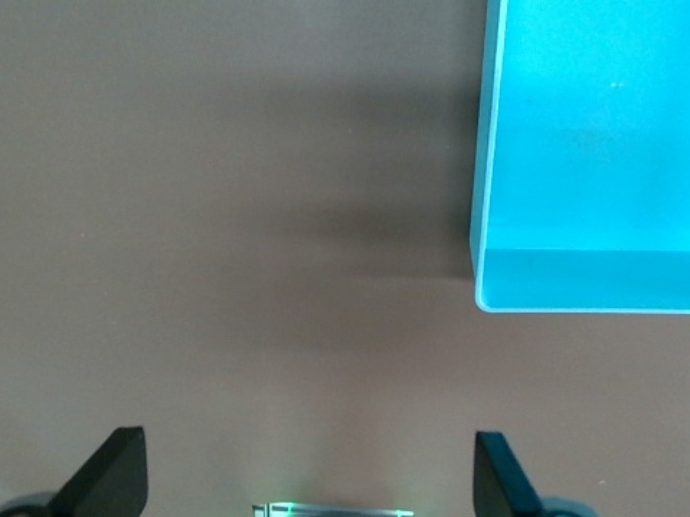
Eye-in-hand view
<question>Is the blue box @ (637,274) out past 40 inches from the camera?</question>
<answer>No</answer>
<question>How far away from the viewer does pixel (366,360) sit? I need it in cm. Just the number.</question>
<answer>57.9</answer>
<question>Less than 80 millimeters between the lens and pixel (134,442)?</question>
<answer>No</answer>
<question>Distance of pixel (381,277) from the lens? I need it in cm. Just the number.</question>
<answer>53.7</answer>
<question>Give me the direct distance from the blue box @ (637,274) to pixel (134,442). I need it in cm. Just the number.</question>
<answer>44.4</answer>
